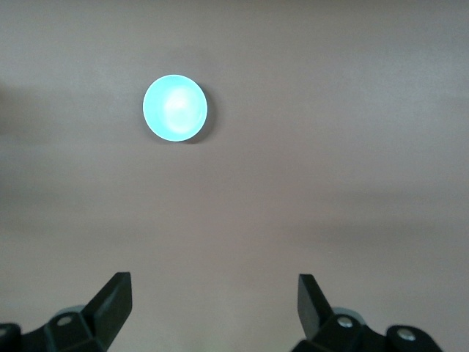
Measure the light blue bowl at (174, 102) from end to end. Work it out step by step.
Physical size ≈ 12.1 cm
Opposite edges: (175, 75), (175, 141)
Apparent size = 141 − 75 = 66 px
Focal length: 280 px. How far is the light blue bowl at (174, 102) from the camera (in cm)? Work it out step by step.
Depth = focal length × physical size ÷ apparent size = 280 × 12.1 ÷ 66 = 51.3 cm
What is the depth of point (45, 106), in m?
0.571
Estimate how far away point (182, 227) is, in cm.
60.4
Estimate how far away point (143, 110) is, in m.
0.525
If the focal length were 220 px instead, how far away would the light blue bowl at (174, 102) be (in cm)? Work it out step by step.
Depth = focal length × physical size ÷ apparent size = 220 × 12.1 ÷ 66 = 40.3 cm
